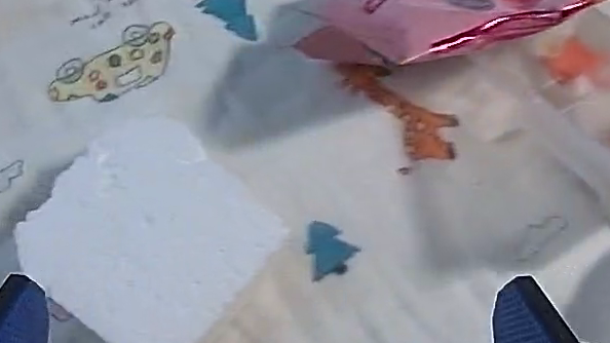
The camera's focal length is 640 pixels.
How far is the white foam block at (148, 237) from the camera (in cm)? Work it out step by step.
Physical size ≈ 5.7 cm
Endpoints: (77, 318), (214, 163)
Size in pixels = sqrt((214 - 77)^2 + (318 - 163)^2) = 207 px
Depth = focal length * physical size / size in pixels = 640 * 5.7 / 207 = 17.6 cm
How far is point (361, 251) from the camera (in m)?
0.19
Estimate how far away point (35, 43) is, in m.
0.23
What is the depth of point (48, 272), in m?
0.16
